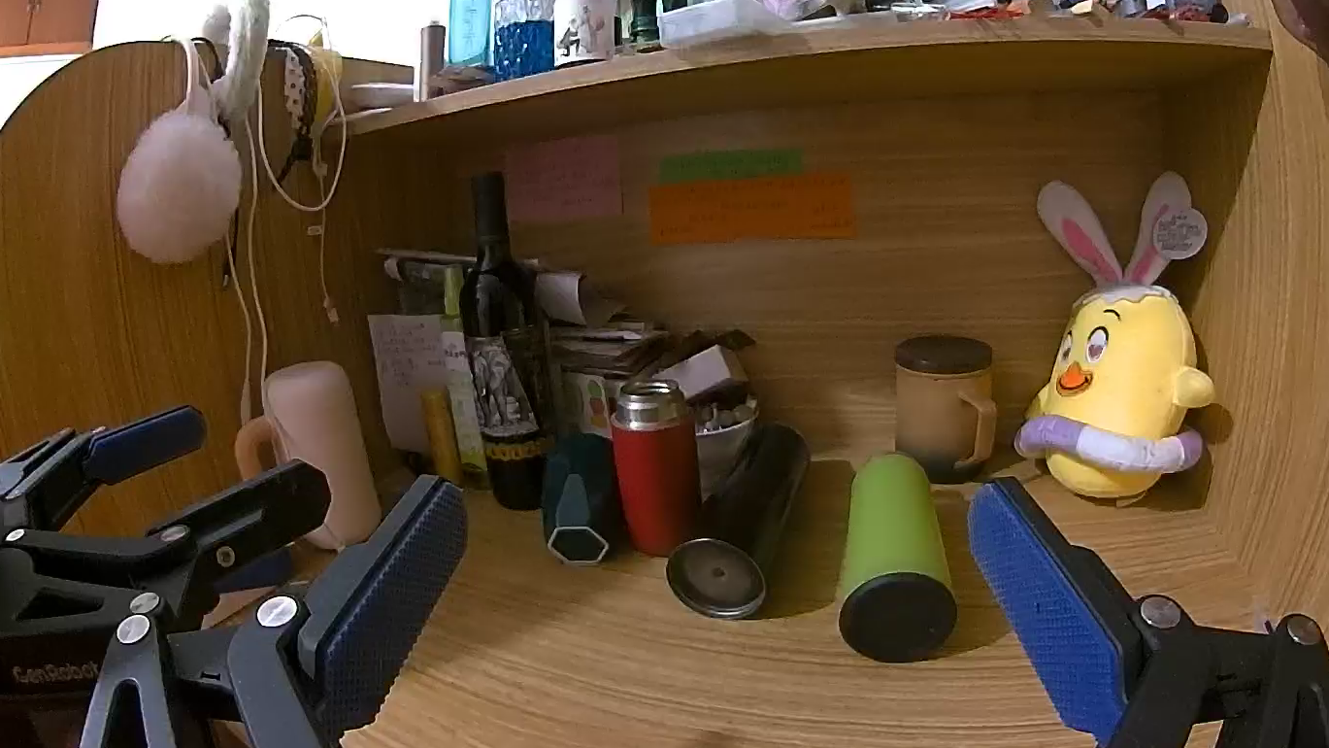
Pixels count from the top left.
- required jaw opening for the red cup at (653, 423): 58 millimetres.
- the green cup at (896, 589) camera depth: 281 millimetres.
- depth at the red cup at (653, 423): 409 millimetres.
